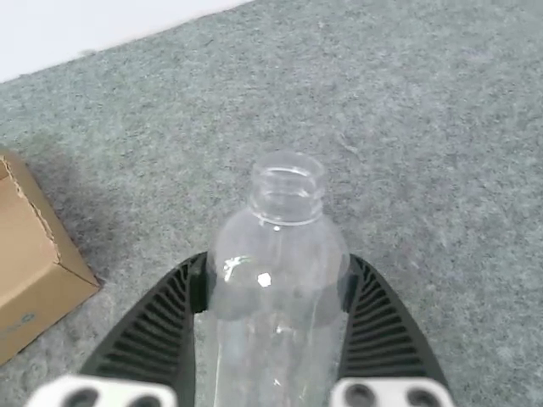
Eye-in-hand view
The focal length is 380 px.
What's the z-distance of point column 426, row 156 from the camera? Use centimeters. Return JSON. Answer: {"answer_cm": 27.4}
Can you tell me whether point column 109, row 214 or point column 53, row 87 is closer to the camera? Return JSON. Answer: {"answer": "point column 109, row 214"}
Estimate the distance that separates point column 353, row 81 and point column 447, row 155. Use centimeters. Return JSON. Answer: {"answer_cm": 9.6}
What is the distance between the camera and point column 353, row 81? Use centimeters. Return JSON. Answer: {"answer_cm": 31.4}
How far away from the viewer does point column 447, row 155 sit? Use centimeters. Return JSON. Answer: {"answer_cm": 27.2}
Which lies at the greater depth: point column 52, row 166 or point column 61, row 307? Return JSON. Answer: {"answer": "point column 52, row 166"}
